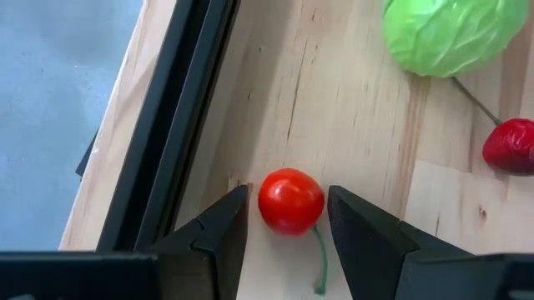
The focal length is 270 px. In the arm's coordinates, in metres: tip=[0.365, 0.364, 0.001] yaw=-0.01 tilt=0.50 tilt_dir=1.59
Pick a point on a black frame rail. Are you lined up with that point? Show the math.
Black frame rail: pixel (167, 125)
Where the gripper would land: (294, 199)
Offset right in the image ~ -0.048 m
Offset up in the image ~ 0.028 m
Image right, in the arm's axes = (cos(yaw), sin(yaw)) = (cos(-0.01), sin(-0.01)) = (1.000, -0.010)
Image up, in the arm's axes = (-sin(yaw), cos(yaw)) = (0.010, 1.000)
Move = offset right * image right + offset up * image up = -0.048 * (1.000, -0.010) + 0.028 * (0.010, 1.000) = (-0.048, 0.028) m
Goal = tip + move = (0.365, 0.364) + (-0.048, 0.028) = (0.317, 0.392) m
Distance to move = sqrt((-0.048)**2 + 0.028**2) = 0.056 m
Lined up (within 0.02 m)? 0.056 >= 0.02, so no
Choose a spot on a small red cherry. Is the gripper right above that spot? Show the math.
Small red cherry: pixel (290, 201)
Where the gripper would land: (294, 199)
Offset right in the image ~ -0.002 m
Offset up in the image ~ 0.000 m
Image right, in the arm's axes = (cos(yaw), sin(yaw)) = (cos(-0.01), sin(-0.01)) = (1.000, -0.010)
Image up, in the arm's axes = (-sin(yaw), cos(yaw)) = (0.010, 1.000)
Move = offset right * image right + offset up * image up = -0.002 * (1.000, -0.010) + 0.000 * (0.010, 1.000) = (-0.002, 0.000) m
Goal = tip + move = (0.365, 0.364) + (-0.002, 0.000) = (0.363, 0.364) m
Distance to move = sqrt((-0.002)**2 + 0.000**2) = 0.002 m
Lined up (within 0.02 m)? 0.002 < 0.02, so yes
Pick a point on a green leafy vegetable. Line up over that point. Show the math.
Green leafy vegetable: pixel (451, 33)
Where the gripper would land: (294, 199)
Offset right in the image ~ 0.053 m
Offset up in the image ~ 0.056 m
Image right, in the arm's axes = (cos(yaw), sin(yaw)) = (cos(-0.01), sin(-0.01)) = (1.000, -0.010)
Image up, in the arm's axes = (-sin(yaw), cos(yaw)) = (0.010, 1.000)
Move = offset right * image right + offset up * image up = 0.053 * (1.000, -0.010) + 0.056 * (0.010, 1.000) = (0.054, 0.055) m
Goal = tip + move = (0.365, 0.364) + (0.054, 0.055) = (0.419, 0.419) m
Distance to move = sqrt(0.054**2 + 0.055**2) = 0.077 m
Lined up already (within 0.02 m)? 0.077 >= 0.02, so no
